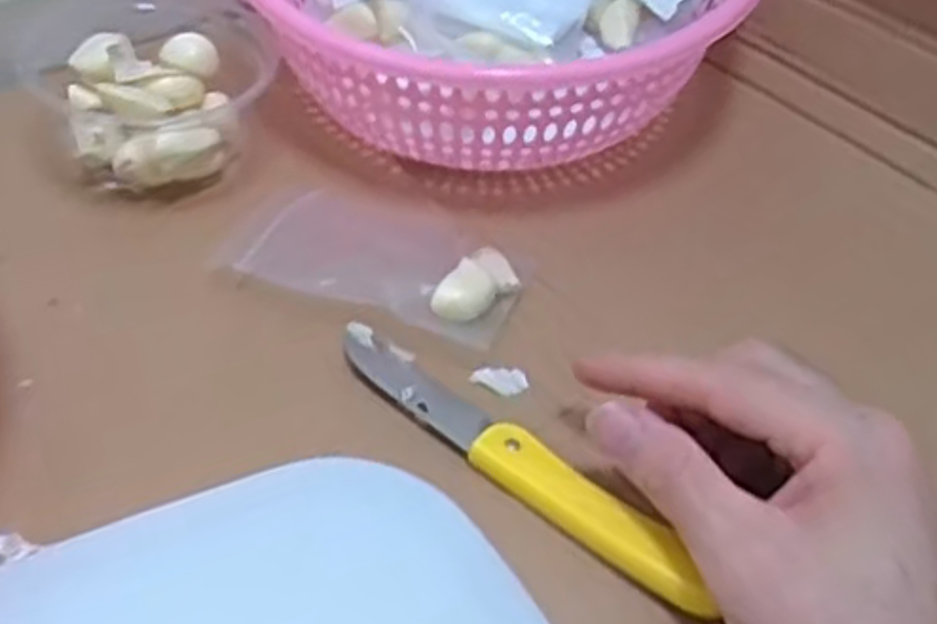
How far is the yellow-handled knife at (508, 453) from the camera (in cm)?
40.2
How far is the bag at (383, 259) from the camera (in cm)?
47.6
